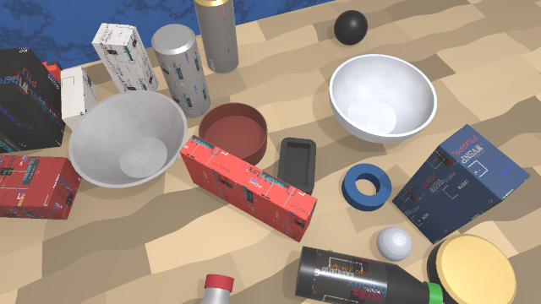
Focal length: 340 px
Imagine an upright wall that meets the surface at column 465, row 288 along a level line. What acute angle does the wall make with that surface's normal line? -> About 0 deg
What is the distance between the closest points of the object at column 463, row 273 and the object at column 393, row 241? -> About 25 mm
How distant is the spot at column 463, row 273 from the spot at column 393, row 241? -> About 79 mm
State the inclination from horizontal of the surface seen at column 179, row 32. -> About 0 deg
